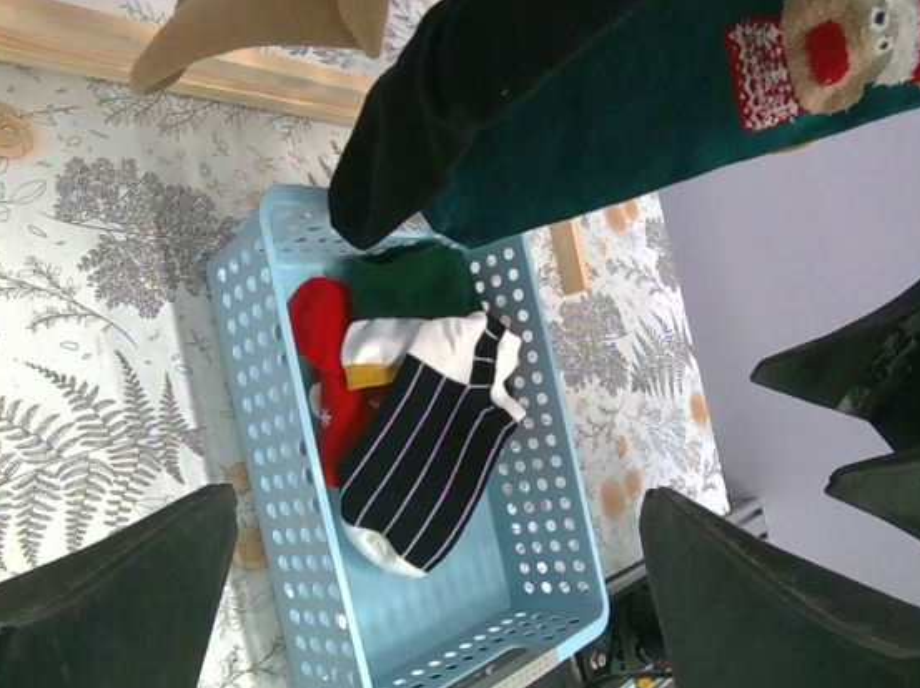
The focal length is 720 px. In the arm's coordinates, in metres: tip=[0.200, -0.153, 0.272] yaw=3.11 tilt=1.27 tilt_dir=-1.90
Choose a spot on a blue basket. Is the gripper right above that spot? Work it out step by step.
Blue basket: at (413, 648)
Going straight down, the gripper lands at: (60, 554)
Error right in the image: about 0.219 m
Error up in the image: about -0.049 m
Image right, in the arm's axes = (cos(yaw), sin(yaw)) = (cos(3.11), sin(3.11)) = (-1.000, 0.032)
Image up, in the arm's axes = (-sin(yaw), cos(yaw)) = (-0.032, -1.000)
Move = error right * image right + error up * image up = 0.219 * (-1.000, 0.032) + (-0.049) * (-0.032, -1.000) = (-0.217, 0.056) m
Target = tip + move = (0.200, -0.153) + (-0.217, 0.056) = (-0.017, -0.097) m
Length of the move = sqrt((-0.217)^2 + 0.056^2) = 0.224 m
Lined up (within 0.02 m)? 0.224 >= 0.02, so no
